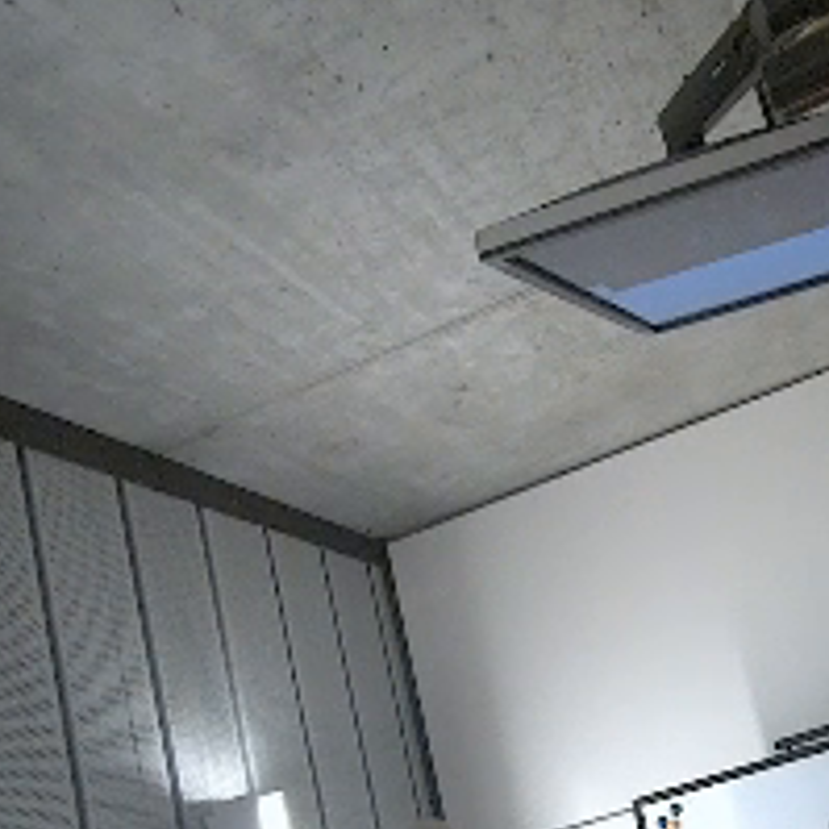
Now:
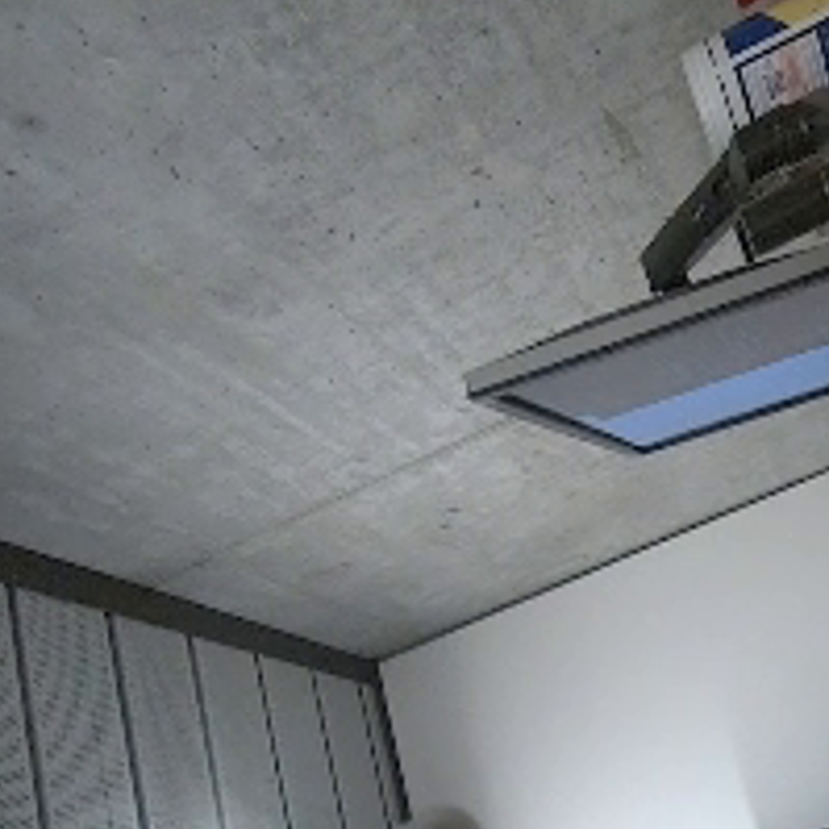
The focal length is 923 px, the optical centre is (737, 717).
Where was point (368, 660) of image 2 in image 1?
[376, 540]
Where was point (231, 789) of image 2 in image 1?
[243, 663]
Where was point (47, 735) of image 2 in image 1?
[63, 603]
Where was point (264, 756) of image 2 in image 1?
[275, 632]
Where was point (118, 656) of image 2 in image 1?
[129, 525]
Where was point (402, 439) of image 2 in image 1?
[411, 309]
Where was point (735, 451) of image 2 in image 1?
[752, 337]
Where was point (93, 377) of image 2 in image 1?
[98, 228]
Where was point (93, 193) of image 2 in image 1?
[95, 27]
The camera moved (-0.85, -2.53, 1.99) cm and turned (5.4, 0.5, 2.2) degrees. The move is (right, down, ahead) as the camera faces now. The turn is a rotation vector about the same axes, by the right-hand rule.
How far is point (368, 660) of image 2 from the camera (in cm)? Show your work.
In image 1: (376, 540)
Lens distortion: small, but non-square pixels can throw off triangulation
Depth ≈ 265.0 cm
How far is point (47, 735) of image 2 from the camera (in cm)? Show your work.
In image 1: (63, 603)
Lens distortion: small, but non-square pixels can throw off triangulation
Depth ≈ 162.3 cm
